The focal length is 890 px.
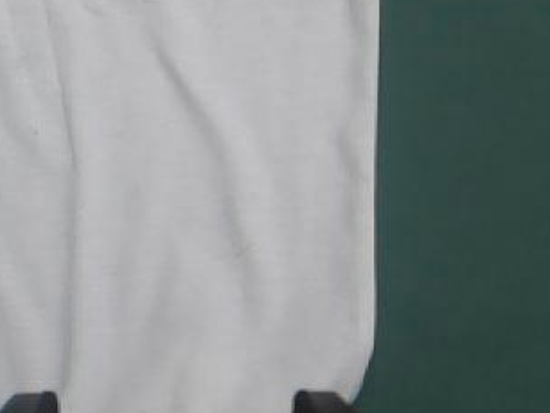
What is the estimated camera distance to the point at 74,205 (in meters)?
0.38

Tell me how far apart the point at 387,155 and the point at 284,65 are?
0.06 m

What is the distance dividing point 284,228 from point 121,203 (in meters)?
0.07

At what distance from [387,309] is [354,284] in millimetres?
18

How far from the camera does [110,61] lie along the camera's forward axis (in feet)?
1.28

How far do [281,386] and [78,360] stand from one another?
82mm

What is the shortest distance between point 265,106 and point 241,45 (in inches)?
1.15

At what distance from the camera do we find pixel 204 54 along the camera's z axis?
0.39m

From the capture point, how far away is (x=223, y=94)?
0.39 m

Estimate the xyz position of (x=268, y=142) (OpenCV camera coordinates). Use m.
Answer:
(-0.003, -0.027, 0.384)

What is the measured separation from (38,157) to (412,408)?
0.19 metres

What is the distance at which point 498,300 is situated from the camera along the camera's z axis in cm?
36.9

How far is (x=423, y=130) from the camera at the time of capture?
389 mm

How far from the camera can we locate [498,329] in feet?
1.20

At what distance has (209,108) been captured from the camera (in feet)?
1.27

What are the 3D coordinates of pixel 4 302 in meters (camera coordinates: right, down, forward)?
(-0.112, 0.040, 0.359)

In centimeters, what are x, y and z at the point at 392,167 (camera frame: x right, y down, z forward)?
(4.9, -1.6, 38.4)

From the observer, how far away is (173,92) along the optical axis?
39.0 centimetres
